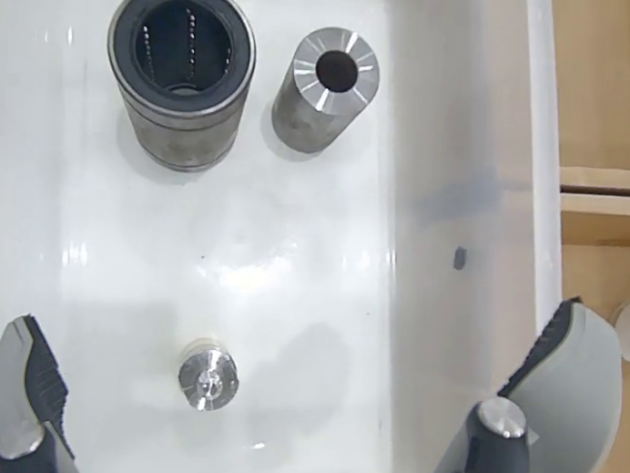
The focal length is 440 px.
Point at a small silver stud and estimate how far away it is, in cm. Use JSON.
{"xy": [207, 380], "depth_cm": 17.0}
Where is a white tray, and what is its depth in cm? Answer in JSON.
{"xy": [79, 235], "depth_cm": 20.9}
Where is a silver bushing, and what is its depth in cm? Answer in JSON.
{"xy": [327, 89], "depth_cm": 19.0}
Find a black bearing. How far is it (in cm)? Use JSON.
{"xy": [181, 74], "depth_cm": 18.7}
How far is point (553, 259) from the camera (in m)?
0.146
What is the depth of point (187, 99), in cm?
15.1
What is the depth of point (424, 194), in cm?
21.3
